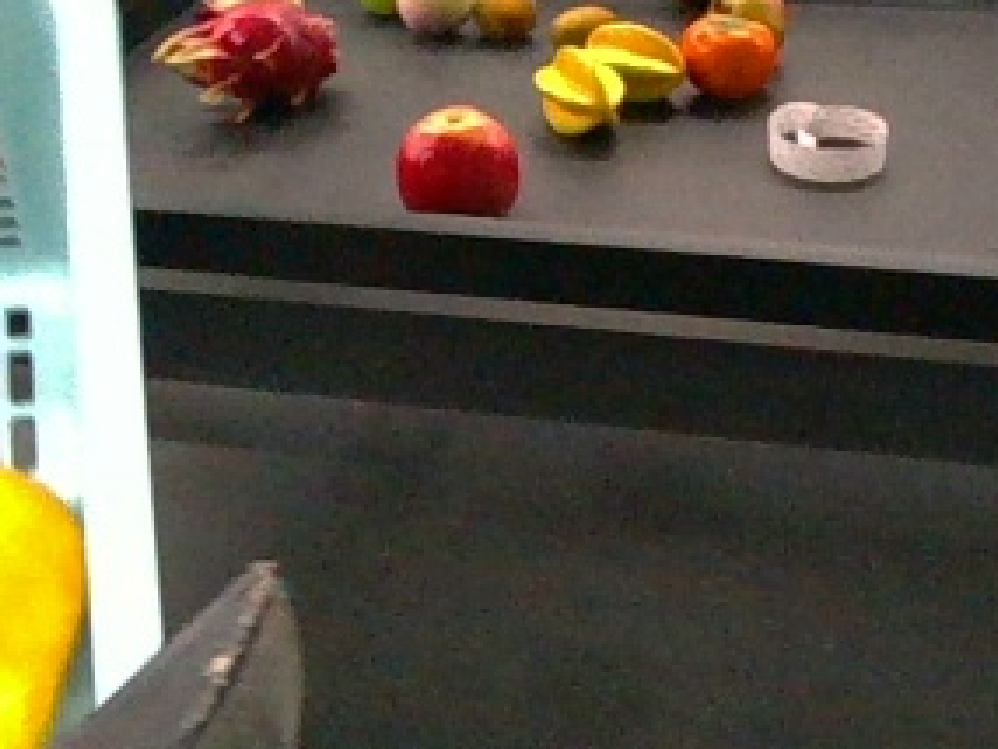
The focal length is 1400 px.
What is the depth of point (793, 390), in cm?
81.5
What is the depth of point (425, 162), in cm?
105.6
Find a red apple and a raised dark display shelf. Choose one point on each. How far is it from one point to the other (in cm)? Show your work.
Red apple: at (460, 162), depth ~ 105.5 cm
Raised dark display shelf: at (936, 183), depth ~ 114.1 cm
Difference across the image ~ 38.1 cm
Depth difference = 114.1 - 105.5 = 8.6 cm
Distance = sqrt(difference across the image**2 + depth difference**2) = sqrt(38.1**2 + 8.6**2) = 39.1 cm
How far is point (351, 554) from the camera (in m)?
0.756
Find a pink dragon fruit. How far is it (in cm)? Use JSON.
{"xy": [253, 57], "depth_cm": 123.3}
